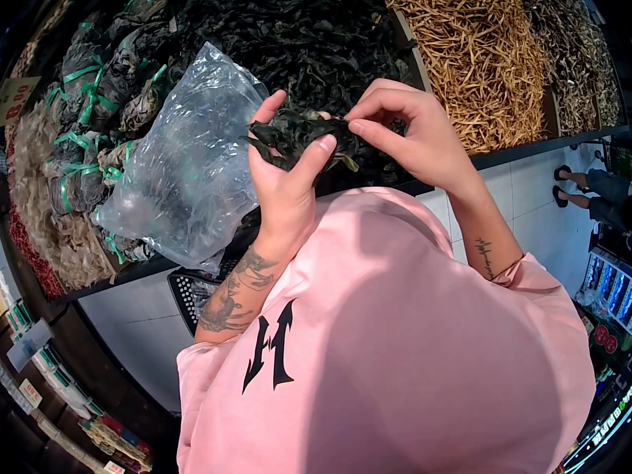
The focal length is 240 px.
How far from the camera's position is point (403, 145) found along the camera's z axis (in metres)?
0.18

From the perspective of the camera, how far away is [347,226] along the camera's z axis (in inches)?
11.07

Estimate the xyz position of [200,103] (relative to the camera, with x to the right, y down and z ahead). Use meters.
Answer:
(-0.140, -0.161, 0.236)

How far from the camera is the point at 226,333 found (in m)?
0.30

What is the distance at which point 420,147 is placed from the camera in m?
0.17

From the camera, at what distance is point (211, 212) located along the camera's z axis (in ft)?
1.05

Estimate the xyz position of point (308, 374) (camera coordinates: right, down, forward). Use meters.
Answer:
(-0.005, 0.102, 0.160)

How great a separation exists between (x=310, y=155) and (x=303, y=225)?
0.07 metres

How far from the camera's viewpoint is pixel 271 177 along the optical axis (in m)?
0.22

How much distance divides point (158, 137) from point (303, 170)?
0.700ft

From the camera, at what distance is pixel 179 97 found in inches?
8.85

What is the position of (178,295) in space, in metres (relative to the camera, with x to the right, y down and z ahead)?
(-0.640, 0.275, 0.975)

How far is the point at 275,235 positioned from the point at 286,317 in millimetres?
79

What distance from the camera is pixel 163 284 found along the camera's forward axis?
5.221ft

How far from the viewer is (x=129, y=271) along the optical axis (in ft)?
1.59

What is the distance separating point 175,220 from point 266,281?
0.23m

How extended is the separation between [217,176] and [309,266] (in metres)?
0.17

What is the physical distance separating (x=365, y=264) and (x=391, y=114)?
0.534 ft
